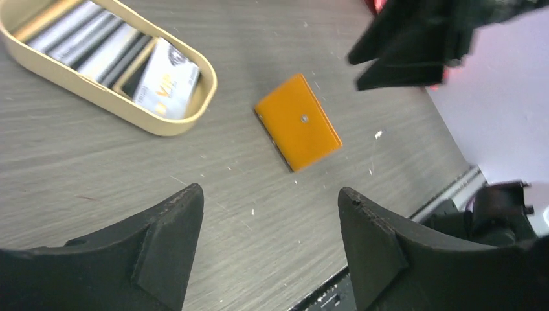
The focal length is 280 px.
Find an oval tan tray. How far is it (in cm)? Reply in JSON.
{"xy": [166, 126], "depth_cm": 27.5}
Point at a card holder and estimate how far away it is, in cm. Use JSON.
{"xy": [300, 121], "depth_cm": 34.7}
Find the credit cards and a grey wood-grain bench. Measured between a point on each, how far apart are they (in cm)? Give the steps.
Credit cards: pixel (162, 87), depth ≈ 27.9 cm
Grey wood-grain bench: pixel (97, 168), depth ≈ 25.5 cm
Gap in the image plane ≈ 9.5 cm
Depth gap = 27.9 − 25.5 = 2.4 cm
Straight-line distance = √(gap in the image plane² + depth gap²) = √(9.5² + 2.4²) = 9.8 cm
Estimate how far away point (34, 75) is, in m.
0.256
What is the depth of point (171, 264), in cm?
10.3
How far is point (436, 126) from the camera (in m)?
0.613
